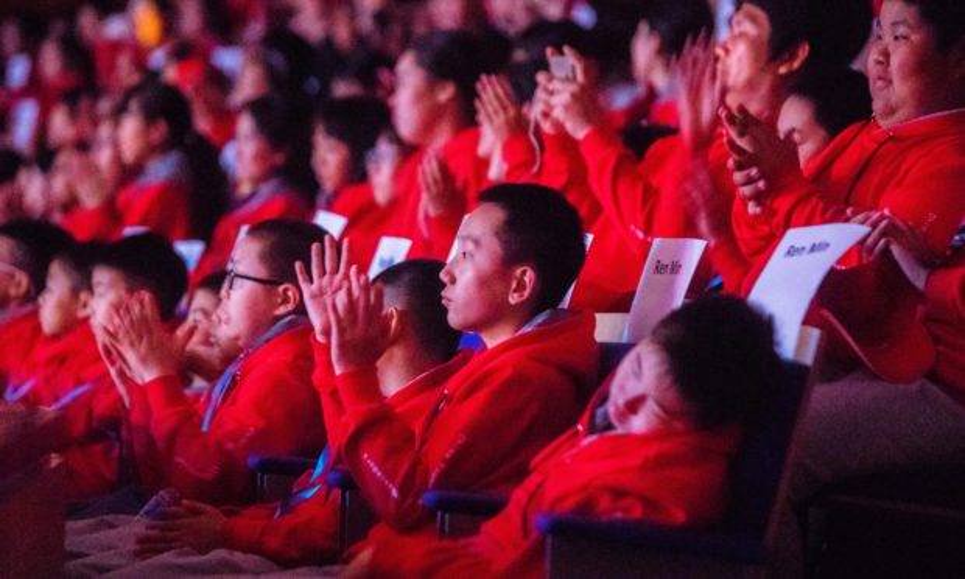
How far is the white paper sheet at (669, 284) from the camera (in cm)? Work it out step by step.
Opposite edges: (673, 237), (636, 342)
Actual span: about 22.3 cm
Apparent span = sqrt((673 - 636)^2 + (342 - 237)^2) = 111 px
Focal length: about 2800 px
Distance from the camera = focal length * actual span / apparent span = 2800 * 22.3 / 111 = 562.5 cm
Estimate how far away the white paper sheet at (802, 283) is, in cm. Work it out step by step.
Opposite edges: (858, 224), (780, 357)
Actual span: about 25.7 cm
Apparent span = sqrt((858 - 780)^2 + (357 - 224)^2) = 154 px
Distance from the camera = focal length * actual span / apparent span = 2800 * 25.7 / 154 = 467.3 cm
